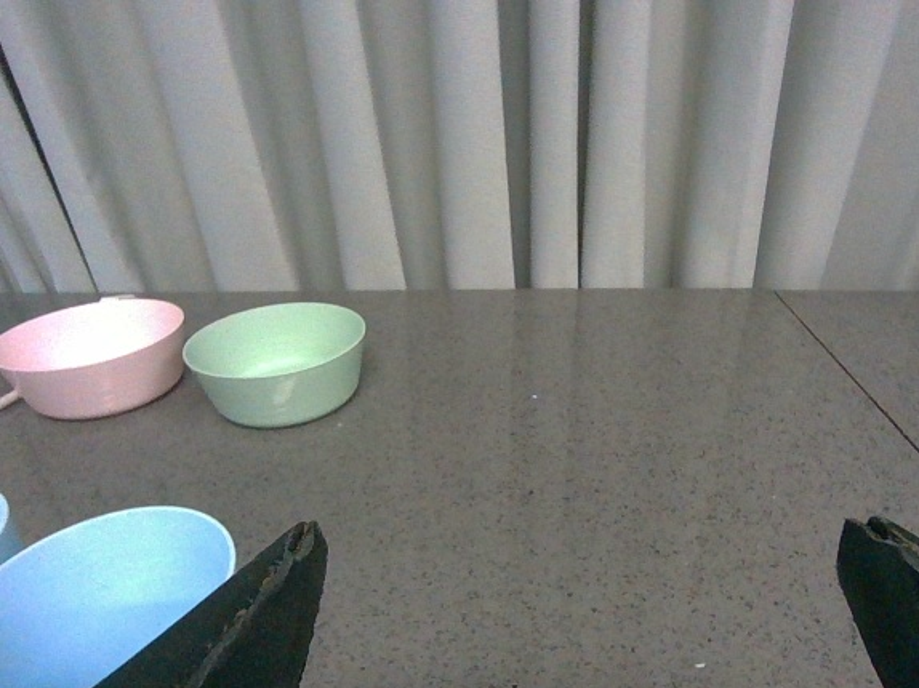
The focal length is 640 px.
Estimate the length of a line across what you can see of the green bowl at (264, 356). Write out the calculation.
True span ≈ 10.8 cm
Opposite edges: (188, 364), (359, 364)
Apparent span = 359 − 188 = 171 px
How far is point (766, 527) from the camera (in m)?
0.328
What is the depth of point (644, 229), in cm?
62.1
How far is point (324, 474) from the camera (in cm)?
37.1
